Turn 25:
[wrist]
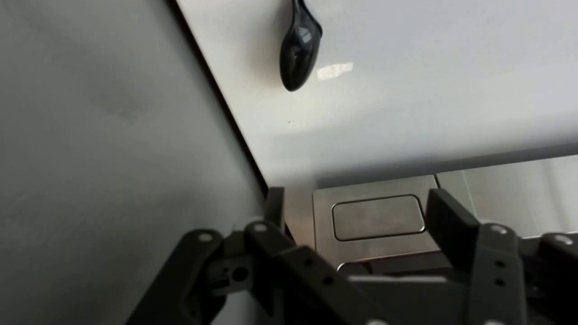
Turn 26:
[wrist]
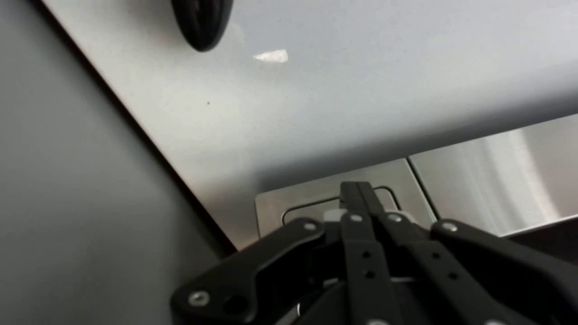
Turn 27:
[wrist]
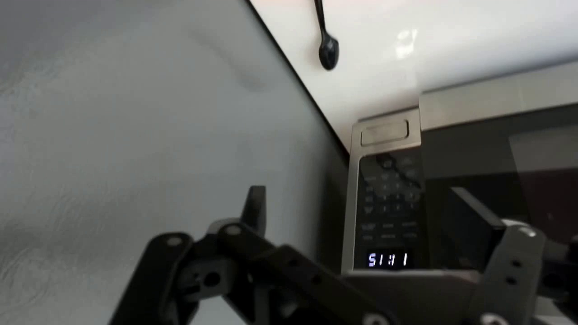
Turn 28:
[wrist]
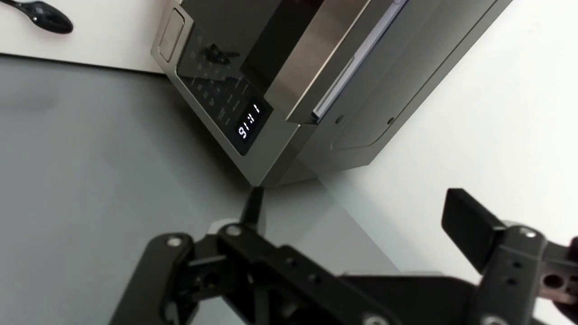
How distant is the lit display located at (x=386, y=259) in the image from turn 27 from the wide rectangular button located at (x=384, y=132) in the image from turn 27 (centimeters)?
17.9
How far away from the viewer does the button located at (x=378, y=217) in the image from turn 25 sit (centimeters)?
24.8
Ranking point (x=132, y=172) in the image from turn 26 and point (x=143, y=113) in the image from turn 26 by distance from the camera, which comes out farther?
point (x=132, y=172) in the image from turn 26
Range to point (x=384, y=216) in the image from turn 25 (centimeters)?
24.7
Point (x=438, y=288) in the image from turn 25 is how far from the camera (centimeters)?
9.0
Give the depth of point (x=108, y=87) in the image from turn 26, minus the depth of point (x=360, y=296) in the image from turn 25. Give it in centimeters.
8.4
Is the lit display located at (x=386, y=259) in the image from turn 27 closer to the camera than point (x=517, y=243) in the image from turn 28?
No.
